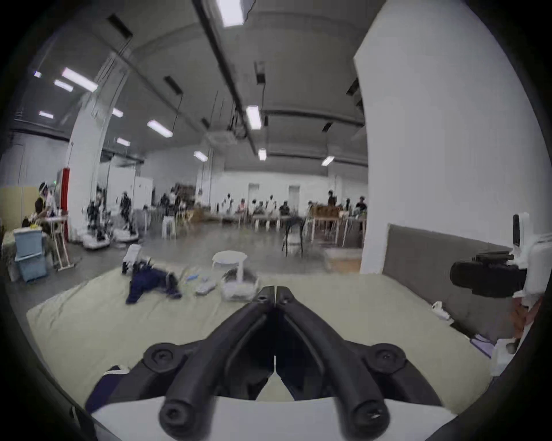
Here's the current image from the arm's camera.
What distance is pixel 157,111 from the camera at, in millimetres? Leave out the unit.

4582

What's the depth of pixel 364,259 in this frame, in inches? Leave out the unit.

59.0

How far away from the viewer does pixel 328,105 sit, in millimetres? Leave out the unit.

5079

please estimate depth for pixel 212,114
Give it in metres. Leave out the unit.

5.900

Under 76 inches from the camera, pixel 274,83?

Nope.

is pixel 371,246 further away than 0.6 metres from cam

Yep.

